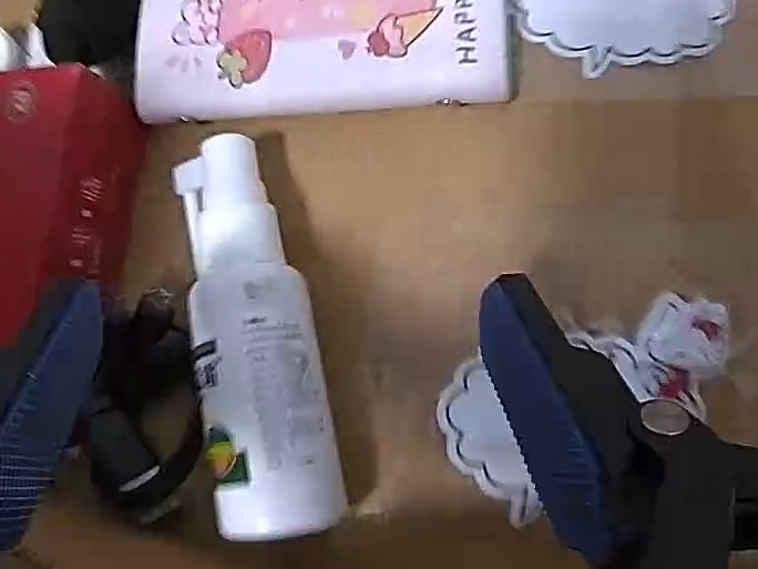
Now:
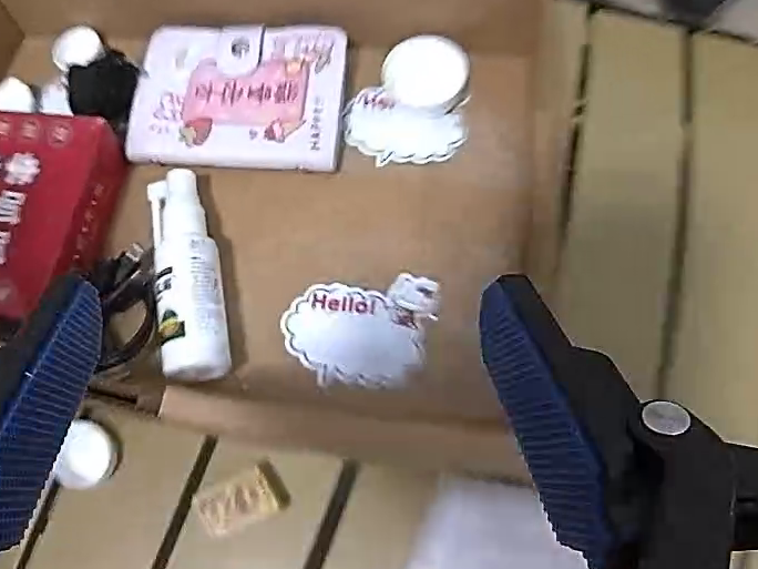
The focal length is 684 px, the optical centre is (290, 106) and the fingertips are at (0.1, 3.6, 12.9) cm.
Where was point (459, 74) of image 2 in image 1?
out of view
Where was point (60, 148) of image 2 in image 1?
[22, 124]
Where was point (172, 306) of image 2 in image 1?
[222, 420]
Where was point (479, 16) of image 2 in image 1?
out of view
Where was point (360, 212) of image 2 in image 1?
[571, 172]
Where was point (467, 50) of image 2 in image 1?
out of view
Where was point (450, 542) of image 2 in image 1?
out of view
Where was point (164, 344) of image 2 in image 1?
[218, 488]
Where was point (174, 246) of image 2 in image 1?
[218, 300]
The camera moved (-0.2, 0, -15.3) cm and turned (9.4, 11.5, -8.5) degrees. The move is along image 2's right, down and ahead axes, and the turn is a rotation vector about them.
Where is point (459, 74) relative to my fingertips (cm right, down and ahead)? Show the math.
Same point in image 1: out of view, so can't triangulate
Depth: about 31.8 cm
Right of the camera = (x - centre x) * depth / focal length = (459 - 290) * 31.8 / 684 = 7.9 cm
Down from the camera = (y - centre y) * depth / focal length = (74 - 106) * 31.8 / 684 = -1.5 cm
Offset = (right, down, depth) - fingertips = (7.9, -1.5, 31.8) - (0.1, 3.6, 12.9) = (7.8, -5.1, 18.9) cm
Is that point where the fingertips would close? no
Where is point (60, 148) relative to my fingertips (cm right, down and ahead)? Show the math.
Same point in image 1: (22, 124)
Lens distortion: small
Corrected for the turn = (22, 124) rotated by (-9.4, -11.5, 8.5) degrees = (-166, 190)
Parallax in x = -166 - 60 = -226 px
Pixels from centre = -166 - 290 = -456 px
Depth = (focal length * move right - pixels from centre * move ahead) / parallax = (684 * (-0.2) - (-456) * (-15.3)) / (-226) = (-136.8 - 6976.8) / (-226) = -7113.6 / (-226) = 31.5 cm
Right of the camera: about -11.1 cm
Down from the camera: about 2.0 cm
Offset = (right, down, depth) - fingertips = (-11.1, 2.0, 31.5) - (0.1, 3.6, 12.9) = (-11.2, -1.6, 18.6) cm
Is that point where the fingertips would close? no
